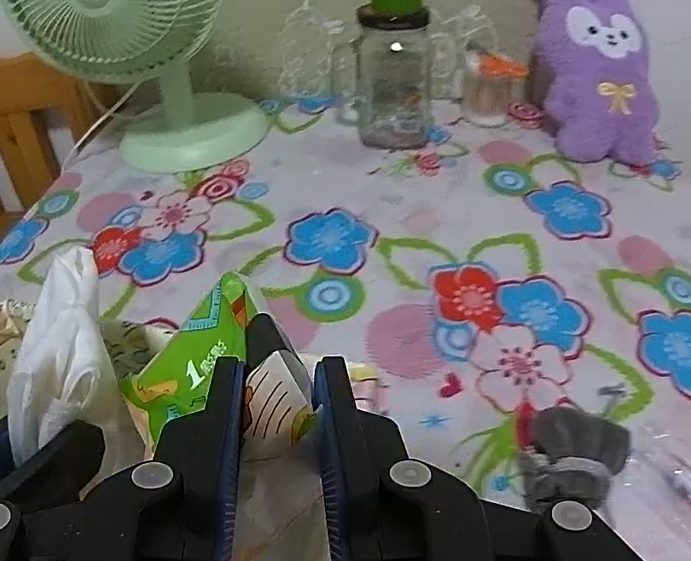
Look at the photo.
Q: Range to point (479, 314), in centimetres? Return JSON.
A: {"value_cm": 35.6}
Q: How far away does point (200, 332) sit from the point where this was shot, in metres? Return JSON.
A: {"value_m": 0.144}
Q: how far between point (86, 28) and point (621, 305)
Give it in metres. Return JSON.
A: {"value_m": 0.483}
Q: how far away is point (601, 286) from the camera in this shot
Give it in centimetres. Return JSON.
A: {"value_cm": 37.1}
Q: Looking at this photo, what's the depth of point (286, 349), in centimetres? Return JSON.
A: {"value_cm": 11.8}
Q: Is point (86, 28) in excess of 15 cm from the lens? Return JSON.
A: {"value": true}
